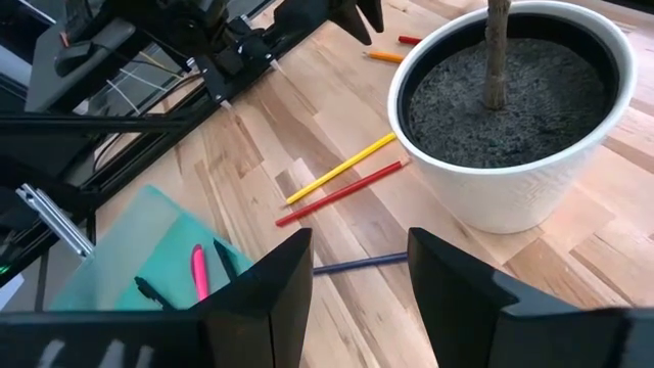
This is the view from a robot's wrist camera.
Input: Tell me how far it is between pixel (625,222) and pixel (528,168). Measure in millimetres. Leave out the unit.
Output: 159
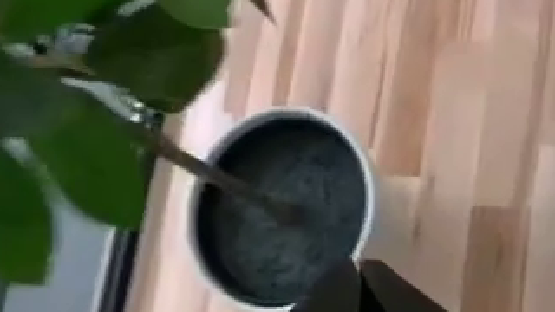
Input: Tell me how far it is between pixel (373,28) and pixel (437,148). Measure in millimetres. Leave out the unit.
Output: 129
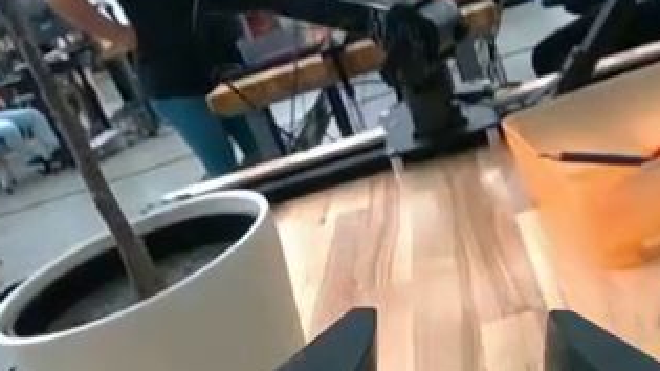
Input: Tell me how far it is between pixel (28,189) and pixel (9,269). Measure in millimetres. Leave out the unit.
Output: 1839
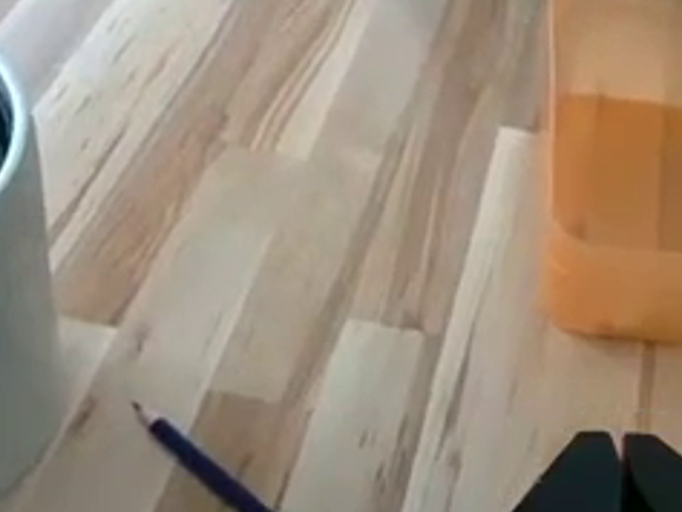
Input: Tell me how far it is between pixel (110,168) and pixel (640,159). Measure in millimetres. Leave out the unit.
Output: 264
